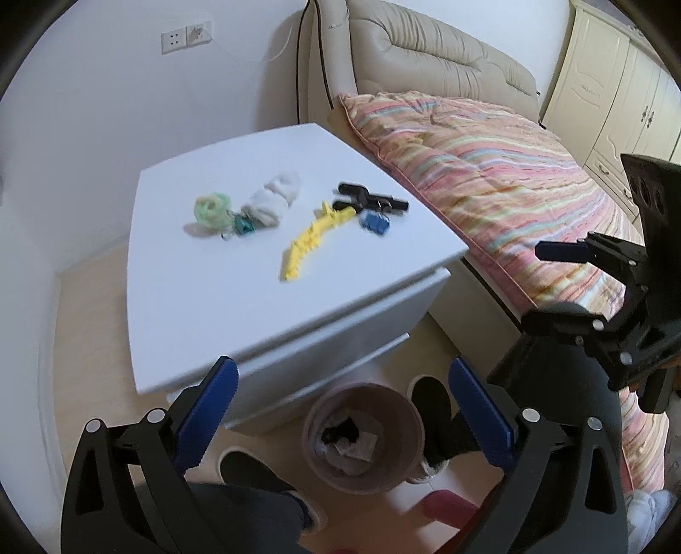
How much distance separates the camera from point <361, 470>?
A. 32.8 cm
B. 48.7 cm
B
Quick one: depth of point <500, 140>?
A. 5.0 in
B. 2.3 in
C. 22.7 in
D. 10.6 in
C
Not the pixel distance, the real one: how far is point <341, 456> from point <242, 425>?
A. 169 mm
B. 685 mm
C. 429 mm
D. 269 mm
D
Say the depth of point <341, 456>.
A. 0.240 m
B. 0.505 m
B
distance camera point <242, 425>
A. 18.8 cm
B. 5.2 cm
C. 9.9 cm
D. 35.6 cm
D
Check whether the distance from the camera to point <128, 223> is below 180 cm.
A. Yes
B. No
A
